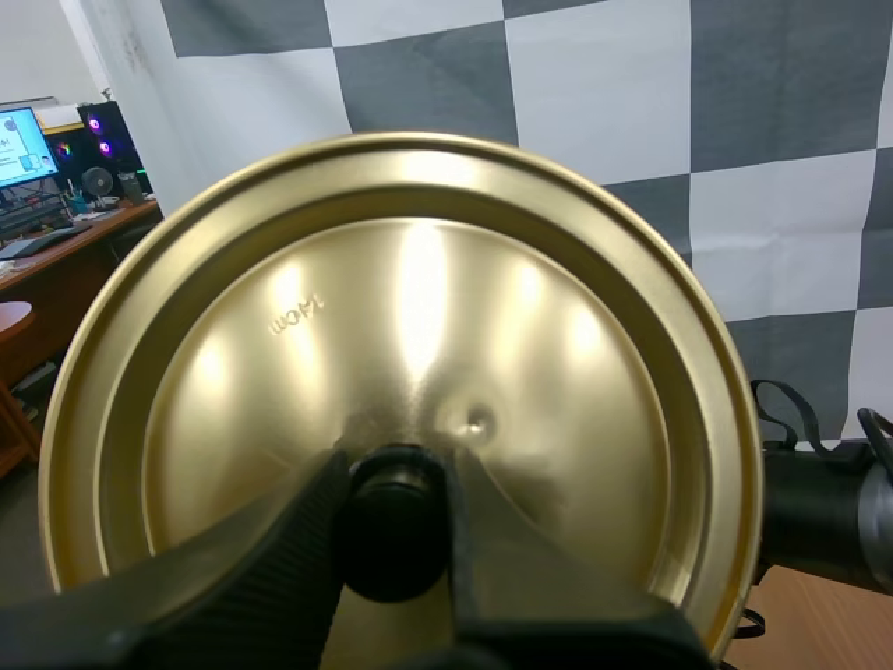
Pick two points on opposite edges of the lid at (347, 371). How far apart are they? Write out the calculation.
Physical span: about 17.7 cm
Endpoints: (74, 342), (754, 415)
Apparent span = sqrt((754 - 74)^2 + (415 - 342)^2) = 684 px
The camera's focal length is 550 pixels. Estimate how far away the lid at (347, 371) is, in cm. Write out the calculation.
Depth = focal length * physical span / apparent span = 550 * 17.7 / 684 = 14.2 cm
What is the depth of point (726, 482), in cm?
13.9
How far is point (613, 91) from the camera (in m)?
0.490
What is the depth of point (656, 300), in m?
0.143
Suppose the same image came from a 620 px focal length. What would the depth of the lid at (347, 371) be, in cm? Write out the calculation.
Depth = focal length * physical span / apparent span = 620 * 17.7 / 684 = 16.0 cm
